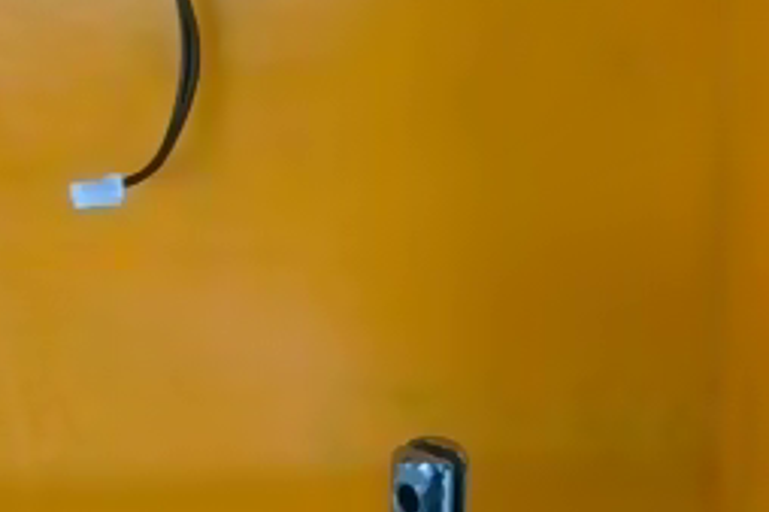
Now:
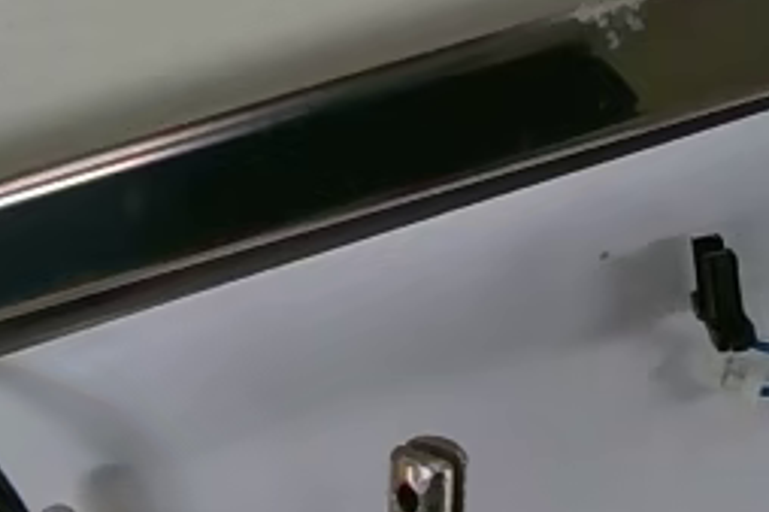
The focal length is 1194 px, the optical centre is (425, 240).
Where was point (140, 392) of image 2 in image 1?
out of view
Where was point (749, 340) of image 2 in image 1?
out of view
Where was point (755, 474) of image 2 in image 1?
out of view
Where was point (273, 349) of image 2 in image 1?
out of view
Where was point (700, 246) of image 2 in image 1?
out of view
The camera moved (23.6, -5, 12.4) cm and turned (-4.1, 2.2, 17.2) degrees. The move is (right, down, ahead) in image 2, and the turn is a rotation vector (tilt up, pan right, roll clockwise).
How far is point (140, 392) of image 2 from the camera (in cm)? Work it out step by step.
Match in image 1: out of view, so can't triangulate
Depth ≈ 13.7 cm
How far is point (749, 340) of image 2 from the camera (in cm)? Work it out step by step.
Match in image 1: out of view, so can't triangulate
Depth ≈ 14.0 cm
